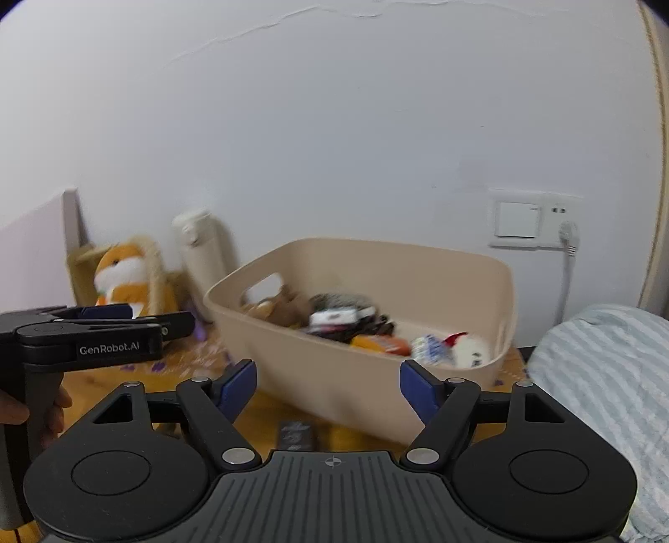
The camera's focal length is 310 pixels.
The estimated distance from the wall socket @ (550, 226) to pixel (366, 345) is 14.2 inches.
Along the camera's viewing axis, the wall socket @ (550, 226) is 15.3 inches out.
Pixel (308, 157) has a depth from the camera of 16.2 inches.
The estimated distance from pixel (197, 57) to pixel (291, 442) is 20.8 inches.
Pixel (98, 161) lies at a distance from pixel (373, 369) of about 24.6 inches.
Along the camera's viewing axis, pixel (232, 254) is 19.9 inches out.
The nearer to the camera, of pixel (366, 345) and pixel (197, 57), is pixel (366, 345).
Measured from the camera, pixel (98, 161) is 17.6 inches away.
